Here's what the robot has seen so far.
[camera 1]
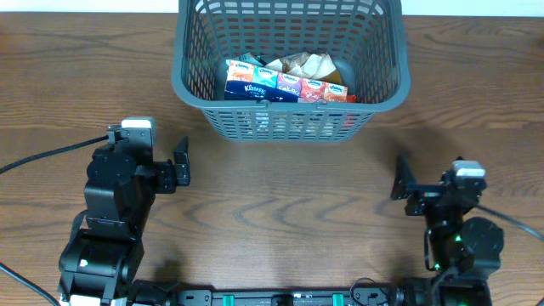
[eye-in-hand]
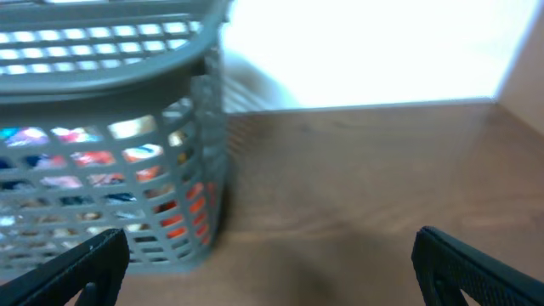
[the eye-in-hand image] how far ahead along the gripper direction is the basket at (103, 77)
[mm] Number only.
71
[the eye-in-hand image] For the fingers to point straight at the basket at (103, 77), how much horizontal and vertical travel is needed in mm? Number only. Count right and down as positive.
-86, -47
